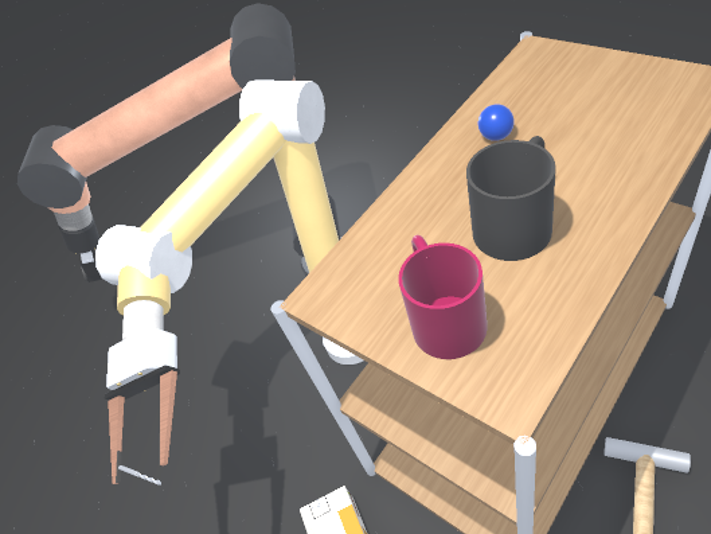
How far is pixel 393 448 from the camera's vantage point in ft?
2.997

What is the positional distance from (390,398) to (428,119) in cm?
91.7

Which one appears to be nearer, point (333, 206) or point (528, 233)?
point (528, 233)

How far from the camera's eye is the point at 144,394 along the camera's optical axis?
1108 millimetres

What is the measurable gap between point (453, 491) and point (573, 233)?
481mm

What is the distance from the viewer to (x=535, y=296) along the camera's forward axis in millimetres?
510

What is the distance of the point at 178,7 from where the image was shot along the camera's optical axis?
223.3cm

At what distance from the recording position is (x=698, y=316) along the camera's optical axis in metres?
0.948

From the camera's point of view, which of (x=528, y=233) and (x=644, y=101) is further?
(x=644, y=101)

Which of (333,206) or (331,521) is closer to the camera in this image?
(331,521)

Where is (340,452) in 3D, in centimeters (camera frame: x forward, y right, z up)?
(94.2, -2.4, -30.5)

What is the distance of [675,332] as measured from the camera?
3.082 feet

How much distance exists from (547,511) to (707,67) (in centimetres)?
61.1

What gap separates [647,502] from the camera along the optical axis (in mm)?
768

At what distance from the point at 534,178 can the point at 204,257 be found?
0.926 m

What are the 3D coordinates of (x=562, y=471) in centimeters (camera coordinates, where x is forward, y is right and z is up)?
(83.2, 30.5, -30.0)

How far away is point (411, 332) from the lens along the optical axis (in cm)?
51.6
